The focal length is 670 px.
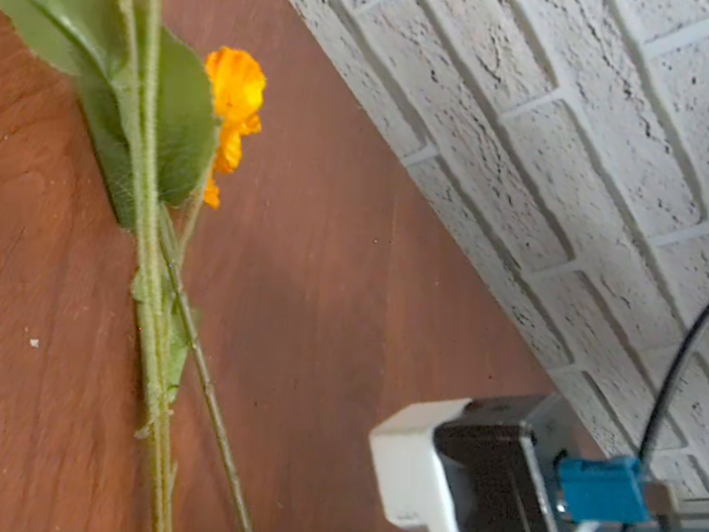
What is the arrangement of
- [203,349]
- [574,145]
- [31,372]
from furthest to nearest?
[574,145]
[203,349]
[31,372]

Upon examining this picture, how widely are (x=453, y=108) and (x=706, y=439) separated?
49.8 centimetres

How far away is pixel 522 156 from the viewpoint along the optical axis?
2.014ft

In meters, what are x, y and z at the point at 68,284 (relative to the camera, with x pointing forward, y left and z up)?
(0.238, 0.107, -0.008)

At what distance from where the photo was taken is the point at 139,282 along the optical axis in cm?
26.6

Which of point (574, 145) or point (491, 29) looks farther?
point (574, 145)

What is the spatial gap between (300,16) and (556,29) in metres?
0.17

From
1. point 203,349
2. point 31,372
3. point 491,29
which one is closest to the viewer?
point 31,372

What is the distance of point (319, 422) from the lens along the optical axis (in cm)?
37.1

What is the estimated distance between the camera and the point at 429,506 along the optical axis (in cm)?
21.0

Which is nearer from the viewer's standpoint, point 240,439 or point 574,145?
point 240,439

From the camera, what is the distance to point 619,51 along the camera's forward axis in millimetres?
548

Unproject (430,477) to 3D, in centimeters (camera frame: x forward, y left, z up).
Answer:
(20.8, -1.8, -5.6)

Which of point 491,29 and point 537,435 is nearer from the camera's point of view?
point 537,435

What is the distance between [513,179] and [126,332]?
1.435 feet

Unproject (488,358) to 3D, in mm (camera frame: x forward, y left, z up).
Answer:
(628, -99, -71)

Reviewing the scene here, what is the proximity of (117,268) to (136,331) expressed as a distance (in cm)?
2.6

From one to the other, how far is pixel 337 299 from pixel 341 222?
0.06m

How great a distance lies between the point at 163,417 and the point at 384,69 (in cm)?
36.9

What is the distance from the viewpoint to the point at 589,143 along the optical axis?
1.979ft

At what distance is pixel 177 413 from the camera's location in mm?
275

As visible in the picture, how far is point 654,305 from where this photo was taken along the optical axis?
2.409ft

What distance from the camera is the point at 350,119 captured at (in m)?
0.52
